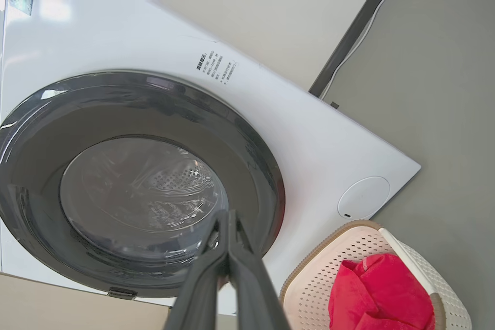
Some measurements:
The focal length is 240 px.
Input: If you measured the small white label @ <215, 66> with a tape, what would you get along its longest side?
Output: Approximately 4.3 cm.
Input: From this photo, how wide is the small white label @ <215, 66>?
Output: My estimate is 2.8 cm.
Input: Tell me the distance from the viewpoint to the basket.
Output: Estimated at 43.4 cm.
